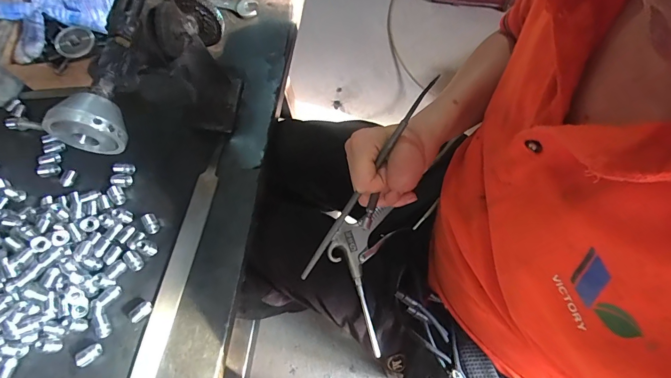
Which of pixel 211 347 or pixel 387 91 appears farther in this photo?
pixel 387 91

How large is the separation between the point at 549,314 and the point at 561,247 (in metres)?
0.05

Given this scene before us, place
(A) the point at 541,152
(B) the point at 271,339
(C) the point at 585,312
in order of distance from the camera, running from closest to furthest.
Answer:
(C) the point at 585,312, (A) the point at 541,152, (B) the point at 271,339

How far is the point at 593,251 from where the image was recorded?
19.7 cm

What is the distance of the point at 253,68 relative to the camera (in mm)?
507

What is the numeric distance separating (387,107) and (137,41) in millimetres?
889

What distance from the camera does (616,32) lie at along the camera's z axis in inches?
7.49

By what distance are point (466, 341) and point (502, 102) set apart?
26.1 centimetres

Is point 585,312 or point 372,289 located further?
point 372,289

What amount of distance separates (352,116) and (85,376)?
951mm

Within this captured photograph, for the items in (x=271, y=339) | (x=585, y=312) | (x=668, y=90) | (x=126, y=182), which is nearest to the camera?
(x=668, y=90)

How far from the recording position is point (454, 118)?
0.36 m

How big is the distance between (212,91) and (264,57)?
3.74 inches

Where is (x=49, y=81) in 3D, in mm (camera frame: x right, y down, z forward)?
(-394, -148, 500)

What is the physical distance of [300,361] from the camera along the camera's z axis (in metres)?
0.89

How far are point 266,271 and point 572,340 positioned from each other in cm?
36.0

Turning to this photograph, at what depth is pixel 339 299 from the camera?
1.538 ft

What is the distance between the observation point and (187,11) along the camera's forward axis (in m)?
0.39

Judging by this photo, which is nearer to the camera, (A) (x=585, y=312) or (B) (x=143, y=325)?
(A) (x=585, y=312)

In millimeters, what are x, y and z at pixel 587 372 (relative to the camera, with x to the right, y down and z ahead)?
(148, 108, 214)

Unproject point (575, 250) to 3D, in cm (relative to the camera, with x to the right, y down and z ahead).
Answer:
(13.7, 3.5, 20.7)

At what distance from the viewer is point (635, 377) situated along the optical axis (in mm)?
178

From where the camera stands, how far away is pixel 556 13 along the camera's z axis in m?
0.19
